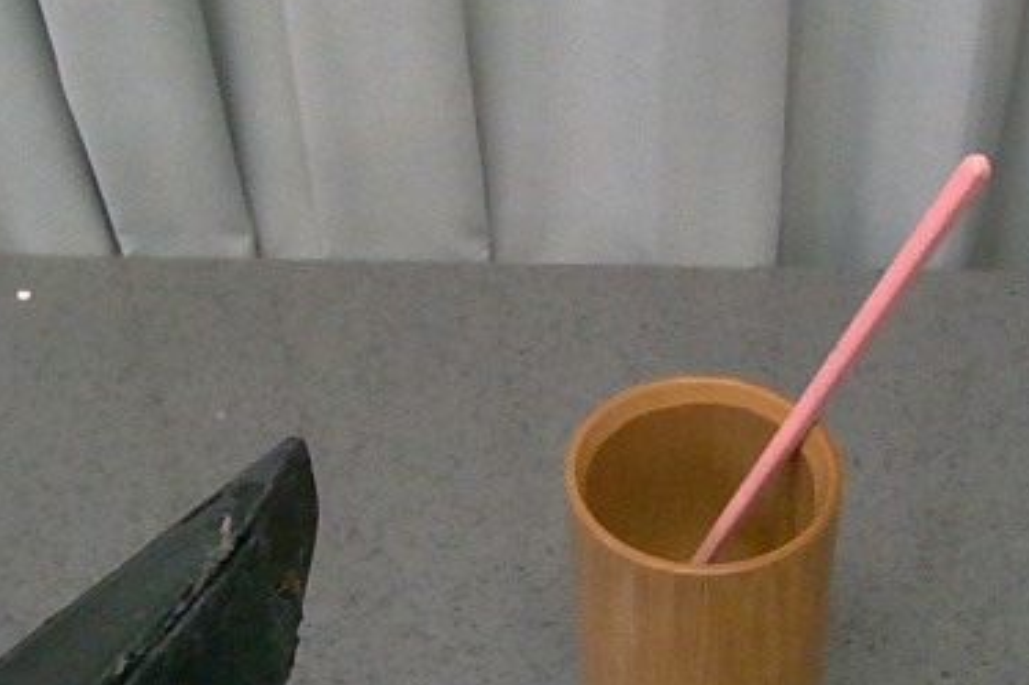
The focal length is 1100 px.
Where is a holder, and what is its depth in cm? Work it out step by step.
Position in the image: (702, 650)
Edges: (576, 610), (826, 610)
Size in pixels = 826 − 576 = 250 px
Real size ≈ 7.3 cm
Distance from the camera = focal length × real size / size in pixels = 1100 × 7.3 / 250 = 32.1 cm
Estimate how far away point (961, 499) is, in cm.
48.1
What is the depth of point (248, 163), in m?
0.637
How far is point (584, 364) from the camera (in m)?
0.562
